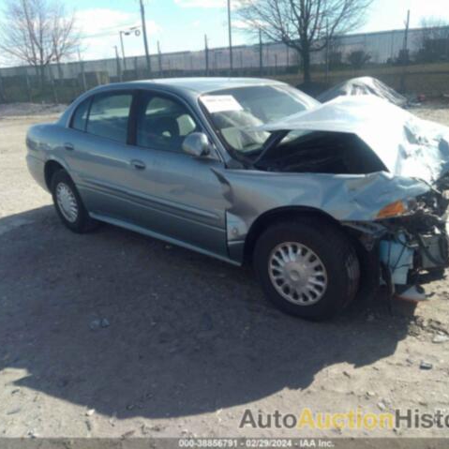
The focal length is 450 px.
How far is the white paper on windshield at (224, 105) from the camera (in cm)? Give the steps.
Edges: (200, 98), (243, 109)
True size ~ 39.0 cm
Size in pixels = sqrt((243 - 200)**2 + (109 - 98)**2) = 44 px
Distance = focal length * true size / size in pixels = 450 * 39.0 / 44 = 398.9 cm
